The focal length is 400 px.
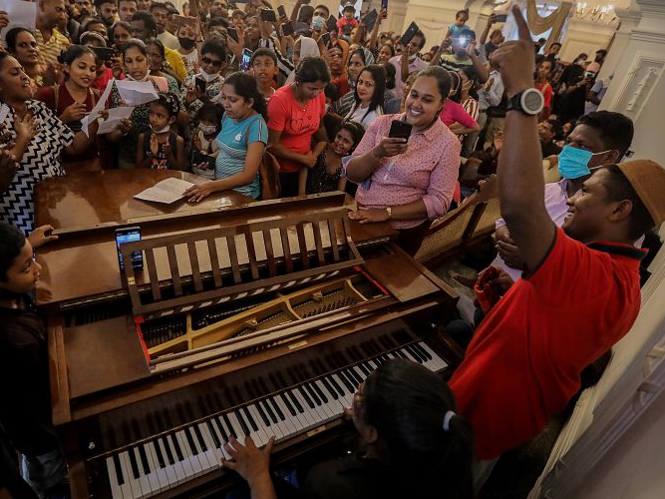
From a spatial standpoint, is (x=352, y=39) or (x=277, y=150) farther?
(x=352, y=39)

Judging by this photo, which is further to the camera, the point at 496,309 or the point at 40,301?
the point at 496,309

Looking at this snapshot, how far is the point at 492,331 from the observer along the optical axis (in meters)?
2.19

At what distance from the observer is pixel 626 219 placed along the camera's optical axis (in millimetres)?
1975

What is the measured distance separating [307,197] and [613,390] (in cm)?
223

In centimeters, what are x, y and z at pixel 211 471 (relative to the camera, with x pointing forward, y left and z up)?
(184, 58, -105)

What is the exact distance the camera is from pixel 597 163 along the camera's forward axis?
320cm

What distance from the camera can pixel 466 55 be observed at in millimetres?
10408

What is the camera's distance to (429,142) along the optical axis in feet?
10.4

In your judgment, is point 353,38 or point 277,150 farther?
point 353,38

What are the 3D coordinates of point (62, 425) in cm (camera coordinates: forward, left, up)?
(147, 108, -70)

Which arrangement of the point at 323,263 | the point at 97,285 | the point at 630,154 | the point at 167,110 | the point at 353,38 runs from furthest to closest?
the point at 353,38
the point at 630,154
the point at 167,110
the point at 323,263
the point at 97,285

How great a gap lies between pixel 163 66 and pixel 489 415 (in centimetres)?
585

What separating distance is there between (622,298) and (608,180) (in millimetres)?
536

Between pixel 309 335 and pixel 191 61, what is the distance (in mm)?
6899

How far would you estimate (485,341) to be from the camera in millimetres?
2207

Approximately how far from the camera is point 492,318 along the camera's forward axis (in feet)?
7.41

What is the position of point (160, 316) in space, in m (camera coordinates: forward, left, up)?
(2.02, 0.92, -0.36)

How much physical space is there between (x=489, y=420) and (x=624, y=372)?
103cm

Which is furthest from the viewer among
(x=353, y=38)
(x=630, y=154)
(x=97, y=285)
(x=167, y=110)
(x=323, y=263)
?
(x=353, y=38)

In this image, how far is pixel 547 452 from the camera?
12.3 feet

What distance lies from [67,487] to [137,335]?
1409 millimetres

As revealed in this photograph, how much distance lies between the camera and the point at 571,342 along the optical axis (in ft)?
6.50
